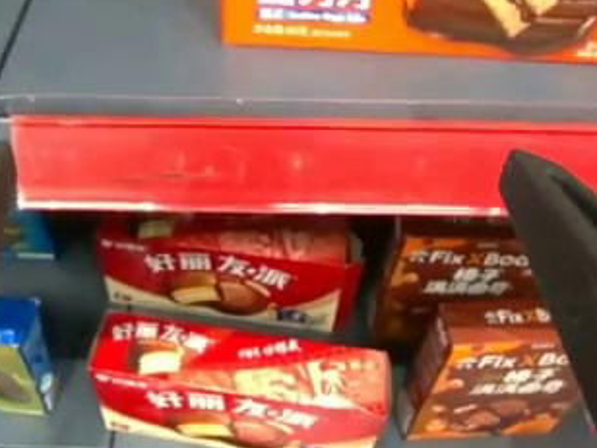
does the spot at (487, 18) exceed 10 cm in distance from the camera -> yes
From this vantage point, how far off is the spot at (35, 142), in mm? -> 246
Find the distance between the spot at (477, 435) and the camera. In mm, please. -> 582
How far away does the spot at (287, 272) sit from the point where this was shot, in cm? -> 58.2
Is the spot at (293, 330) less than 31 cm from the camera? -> no
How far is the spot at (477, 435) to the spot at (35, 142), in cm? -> 47.5
